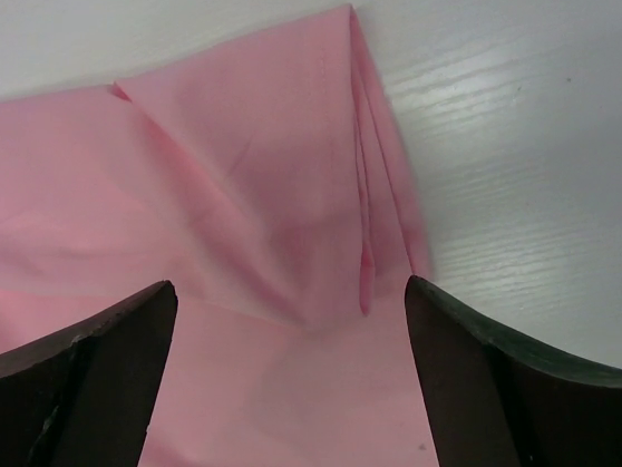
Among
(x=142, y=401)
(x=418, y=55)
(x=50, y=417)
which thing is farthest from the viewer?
(x=418, y=55)

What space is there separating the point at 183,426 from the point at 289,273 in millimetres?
115

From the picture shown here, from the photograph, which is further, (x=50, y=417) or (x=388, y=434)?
(x=388, y=434)

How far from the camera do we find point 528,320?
0.678ft

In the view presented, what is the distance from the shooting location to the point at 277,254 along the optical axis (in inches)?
8.70

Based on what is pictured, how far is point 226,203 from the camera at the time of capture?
0.220 metres

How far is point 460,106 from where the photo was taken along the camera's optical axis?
19.3cm

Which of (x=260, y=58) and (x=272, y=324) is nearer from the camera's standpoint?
(x=260, y=58)

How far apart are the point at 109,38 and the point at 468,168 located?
0.600 feet

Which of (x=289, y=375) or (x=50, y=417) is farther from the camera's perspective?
(x=289, y=375)

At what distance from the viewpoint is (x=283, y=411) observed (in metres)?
0.240

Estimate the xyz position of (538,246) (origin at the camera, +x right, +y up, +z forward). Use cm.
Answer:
(10.3, -0.6, 19.9)

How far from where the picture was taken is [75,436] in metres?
0.083

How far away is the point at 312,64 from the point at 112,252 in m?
0.145

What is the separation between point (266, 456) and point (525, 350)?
0.664 ft

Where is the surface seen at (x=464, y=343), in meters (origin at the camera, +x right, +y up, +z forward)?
(0.033, -0.024, 0.094)

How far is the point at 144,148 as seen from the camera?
0.222 meters

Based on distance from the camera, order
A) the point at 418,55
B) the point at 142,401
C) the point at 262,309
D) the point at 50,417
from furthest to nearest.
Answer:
the point at 262,309 → the point at 418,55 → the point at 142,401 → the point at 50,417

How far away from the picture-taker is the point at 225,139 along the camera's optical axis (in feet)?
0.701

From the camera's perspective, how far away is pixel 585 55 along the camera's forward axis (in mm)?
180

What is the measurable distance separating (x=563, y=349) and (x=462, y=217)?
7.9 cm

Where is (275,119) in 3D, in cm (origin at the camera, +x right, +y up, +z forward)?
(-1.7, 5.4, 20.8)

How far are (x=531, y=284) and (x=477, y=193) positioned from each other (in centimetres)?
5.0
